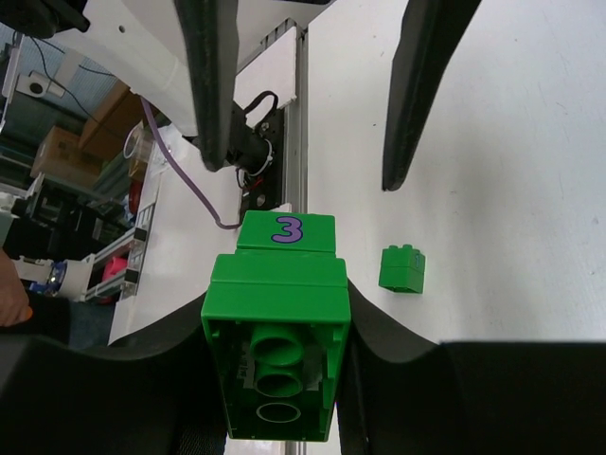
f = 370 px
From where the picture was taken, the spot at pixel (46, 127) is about 4.189 metres away.
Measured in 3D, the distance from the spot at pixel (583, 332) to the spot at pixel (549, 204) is 0.106 metres.
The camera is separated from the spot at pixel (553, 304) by 0.286 metres.
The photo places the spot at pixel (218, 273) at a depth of 0.089 metres.
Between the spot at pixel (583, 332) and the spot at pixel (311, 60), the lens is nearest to the spot at pixel (583, 332).
